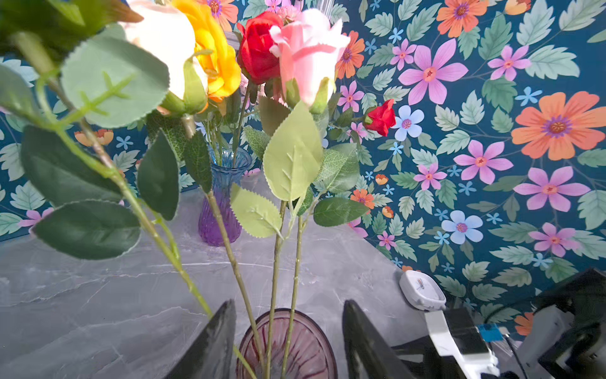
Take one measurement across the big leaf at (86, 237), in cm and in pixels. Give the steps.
True size: about 2.8 cm
Opposite edges: (85, 258), (88, 200)
Apparent size = sqrt((88 - 85)^2 + (258 - 200)^2) = 58 px
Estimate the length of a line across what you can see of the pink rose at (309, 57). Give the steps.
True size: about 4.9 cm
Opposite edges: (279, 66), (345, 47)
Apparent size = sqrt((345 - 279)^2 + (66 - 47)^2) = 69 px
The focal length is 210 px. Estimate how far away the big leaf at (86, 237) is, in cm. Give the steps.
Depth = focal length * true size / apparent size = 210 * 2.8 / 58 = 10.1 cm
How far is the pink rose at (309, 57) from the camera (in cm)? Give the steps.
Depth = focal length * true size / apparent size = 210 * 4.9 / 69 = 14.9 cm
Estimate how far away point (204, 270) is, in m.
0.472
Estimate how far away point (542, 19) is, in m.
0.391
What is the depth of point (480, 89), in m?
0.470
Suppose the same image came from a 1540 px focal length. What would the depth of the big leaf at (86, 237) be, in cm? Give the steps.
Depth = focal length * true size / apparent size = 1540 * 2.8 / 58 = 74.3 cm
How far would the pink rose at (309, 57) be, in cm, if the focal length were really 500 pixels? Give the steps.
Depth = focal length * true size / apparent size = 500 * 4.9 / 69 = 35.5 cm
